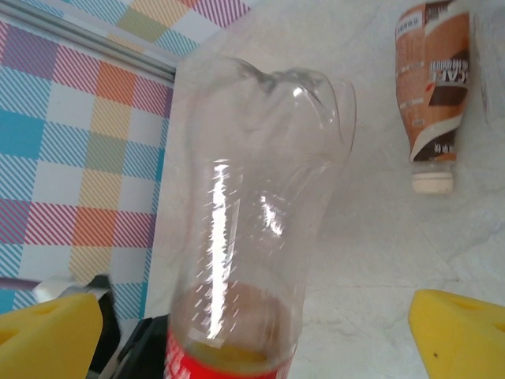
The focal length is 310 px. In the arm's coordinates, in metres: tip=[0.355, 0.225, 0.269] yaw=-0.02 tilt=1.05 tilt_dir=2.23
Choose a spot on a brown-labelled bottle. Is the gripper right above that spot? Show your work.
Brown-labelled bottle: pixel (433, 88)
Spot straight below the gripper: (477, 288)
Error right in the picture ≈ 0.012 m (as if seen from straight overhead; perspective puts the point's pixel left of the landing spot)
Error up in the picture ≈ 0.161 m
Picture right, in the arm's axes = (cos(yaw), sin(yaw)) = (cos(-0.02), sin(-0.02)) = (1.000, -0.020)
Picture up, in the arm's axes = (-sin(yaw), cos(yaw)) = (0.020, 1.000)
Move = error right * picture right + error up * picture up = 0.012 * (1.000, -0.020) + 0.161 * (0.020, 1.000) = (0.015, 0.161) m
Target = tip + move = (0.355, 0.225) + (0.015, 0.161) = (0.370, 0.386) m
Distance to move = sqrt(0.015^2 + 0.161^2) = 0.162 m
Lined up (within 0.02 m)? 0.162 >= 0.02, so no
